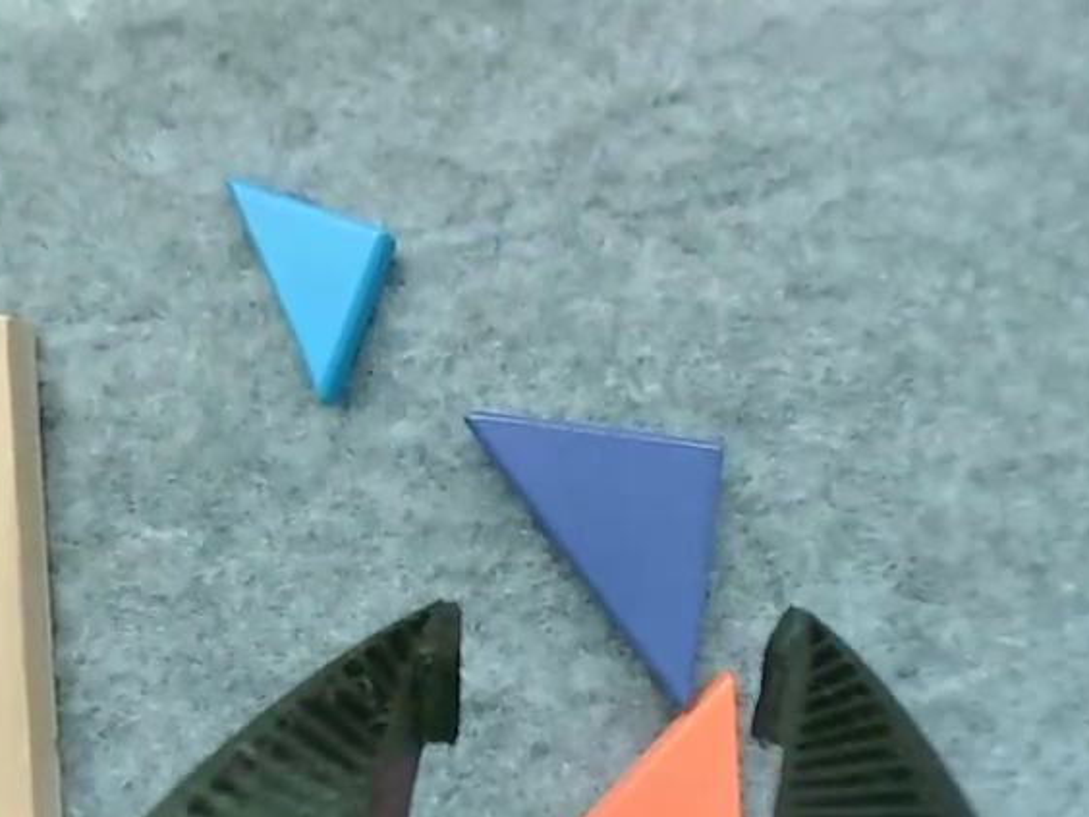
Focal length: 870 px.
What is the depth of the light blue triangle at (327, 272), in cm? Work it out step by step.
Physical size ≈ 2.4 cm
Edges: (276, 294), (395, 243)
Apparent size = sqrt((395 - 276)^2 + (294 - 243)^2) = 129 px
Distance = focal length * physical size / apparent size = 870 * 2.4 / 129 = 16.2 cm
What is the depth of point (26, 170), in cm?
18.0
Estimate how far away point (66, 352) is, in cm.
17.7
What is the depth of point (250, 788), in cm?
8.9
